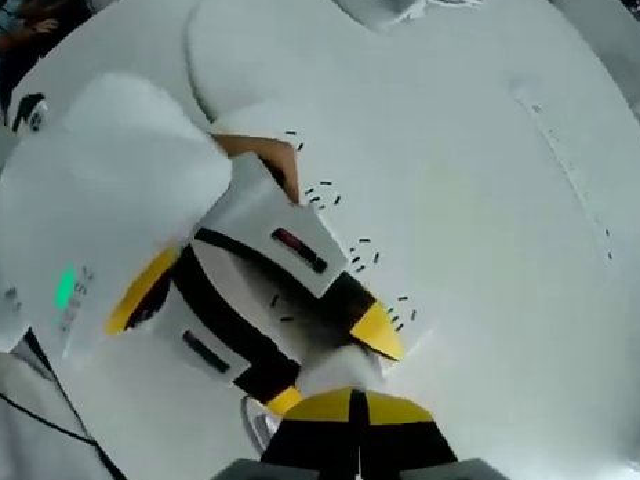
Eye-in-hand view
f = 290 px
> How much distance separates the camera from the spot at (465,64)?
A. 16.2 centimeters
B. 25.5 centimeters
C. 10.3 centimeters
B
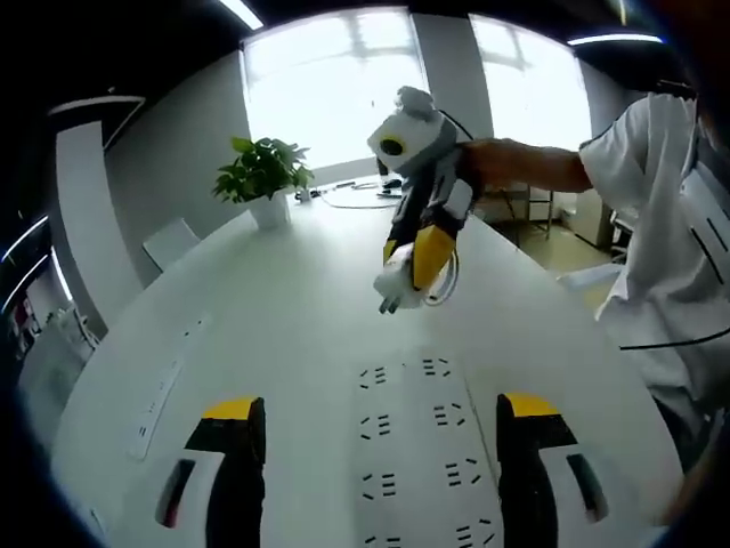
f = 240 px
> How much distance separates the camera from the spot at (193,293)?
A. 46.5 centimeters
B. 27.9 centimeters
A
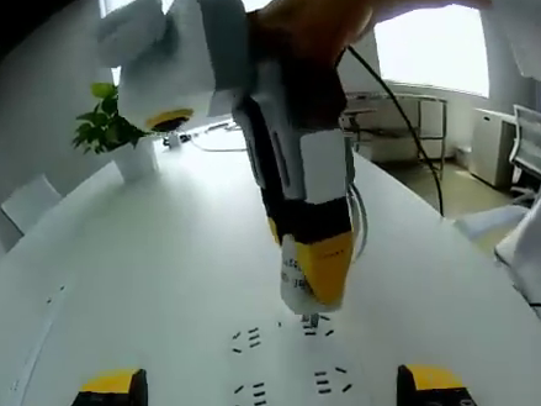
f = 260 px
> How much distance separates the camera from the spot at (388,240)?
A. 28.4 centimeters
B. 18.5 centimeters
A
